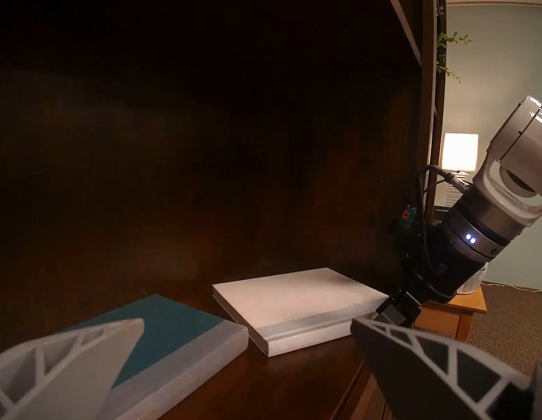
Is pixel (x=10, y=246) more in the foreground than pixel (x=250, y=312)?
yes
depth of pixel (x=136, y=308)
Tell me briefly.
The estimated depth of pixel (x=136, y=308) from the camera is 0.397 meters.
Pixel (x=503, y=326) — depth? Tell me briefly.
The distance from the camera to pixel (x=503, y=326) is 2.025 meters.
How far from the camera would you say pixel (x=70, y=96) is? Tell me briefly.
Seen from the camera, pixel (x=70, y=96) lies at a depth of 0.320 meters.
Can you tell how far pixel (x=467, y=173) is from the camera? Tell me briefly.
The camera sees pixel (x=467, y=173) at a depth of 2.569 meters.
